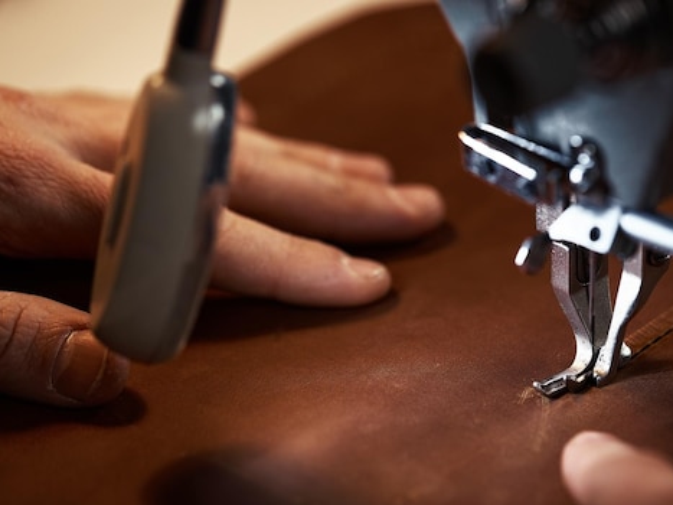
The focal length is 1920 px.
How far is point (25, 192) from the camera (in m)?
0.431
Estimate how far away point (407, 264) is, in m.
0.466
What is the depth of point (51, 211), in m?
0.432
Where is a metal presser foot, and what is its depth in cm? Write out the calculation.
Position in the image: (597, 310)
Endpoints: (572, 391), (639, 244)
Span in the image = √((639 - 572)² + (391 - 244)²) = 162 px
Physical span ≈ 3.3 cm
Distance from the camera = focal length × physical span / span in the image = 1920 × 3.3 / 162 = 39.1 cm
